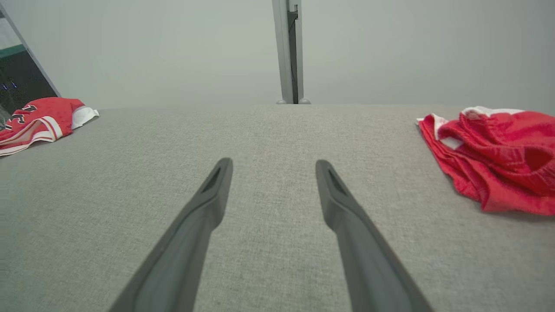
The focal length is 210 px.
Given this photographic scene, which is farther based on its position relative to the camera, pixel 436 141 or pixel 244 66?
pixel 244 66

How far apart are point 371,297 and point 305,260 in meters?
0.112

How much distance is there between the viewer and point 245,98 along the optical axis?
71.6 centimetres

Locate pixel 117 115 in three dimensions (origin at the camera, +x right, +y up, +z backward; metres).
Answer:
(-0.344, 0.081, -0.452)

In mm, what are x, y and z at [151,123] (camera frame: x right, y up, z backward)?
(-228, 55, -385)

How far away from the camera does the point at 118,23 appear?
64.5cm

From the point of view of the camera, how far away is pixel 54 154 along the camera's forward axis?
1.087ft

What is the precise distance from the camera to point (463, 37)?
0.496 meters

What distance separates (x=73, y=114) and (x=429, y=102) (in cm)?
89.6

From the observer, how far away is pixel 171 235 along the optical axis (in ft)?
0.215

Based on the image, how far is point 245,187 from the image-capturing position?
0.221 m

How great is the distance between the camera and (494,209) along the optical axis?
16.3 cm

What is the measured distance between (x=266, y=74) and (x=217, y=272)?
0.599 metres

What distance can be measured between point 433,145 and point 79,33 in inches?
41.05

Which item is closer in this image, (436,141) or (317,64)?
(436,141)

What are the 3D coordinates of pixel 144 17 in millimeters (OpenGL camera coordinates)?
(-398, 407, -621)

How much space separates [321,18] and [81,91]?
3.180 feet

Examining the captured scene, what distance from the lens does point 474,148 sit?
198 millimetres

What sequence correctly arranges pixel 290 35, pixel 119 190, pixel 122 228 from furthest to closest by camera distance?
pixel 290 35, pixel 119 190, pixel 122 228

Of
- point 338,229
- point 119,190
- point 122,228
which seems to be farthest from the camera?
point 119,190

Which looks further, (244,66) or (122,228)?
(244,66)

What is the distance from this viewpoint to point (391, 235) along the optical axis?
16.5 centimetres

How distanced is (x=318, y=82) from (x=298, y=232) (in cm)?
55.9
